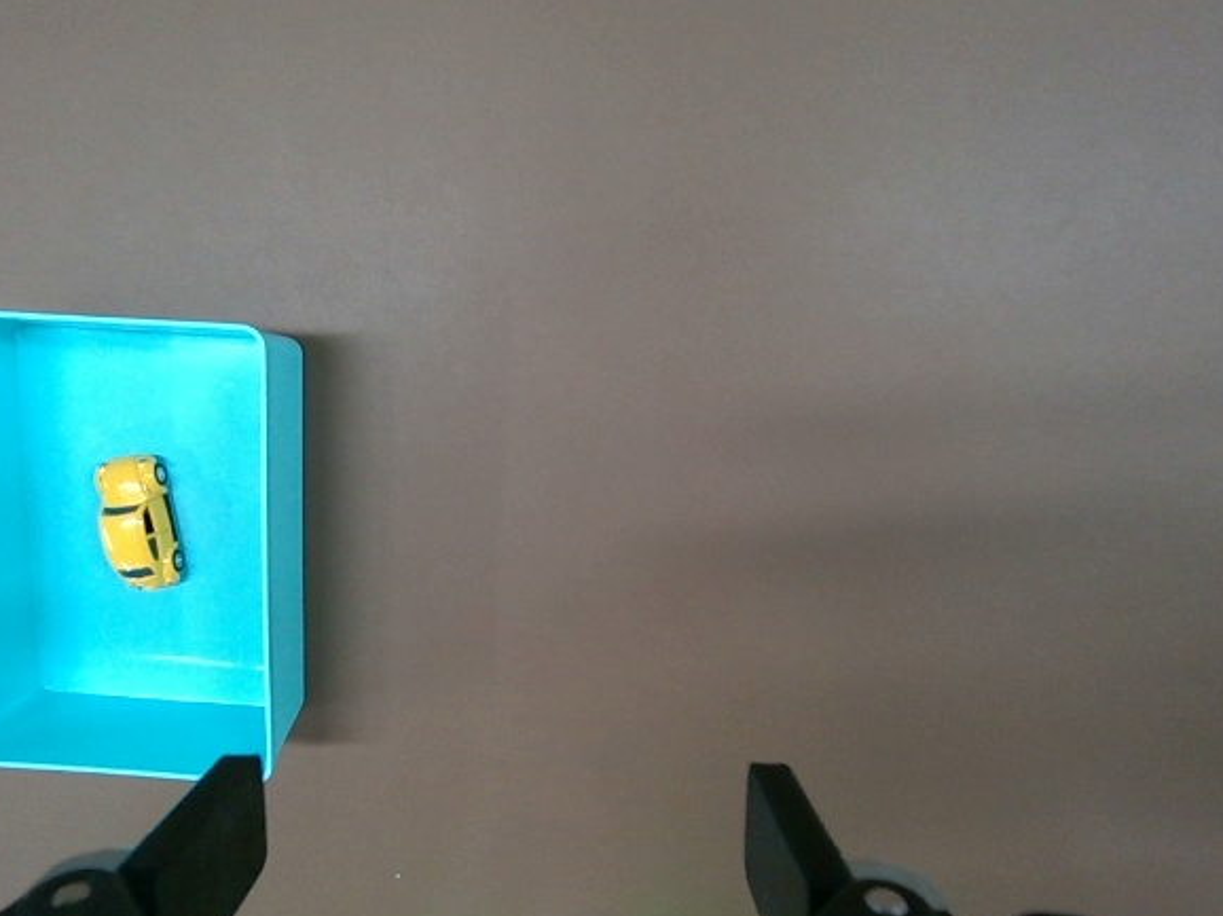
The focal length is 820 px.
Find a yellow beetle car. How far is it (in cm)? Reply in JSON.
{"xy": [140, 542], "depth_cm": 61.0}
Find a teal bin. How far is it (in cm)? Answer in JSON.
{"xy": [70, 669], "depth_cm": 67.1}
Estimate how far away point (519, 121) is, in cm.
58.0
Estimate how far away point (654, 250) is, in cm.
59.5
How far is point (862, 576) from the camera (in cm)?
64.0
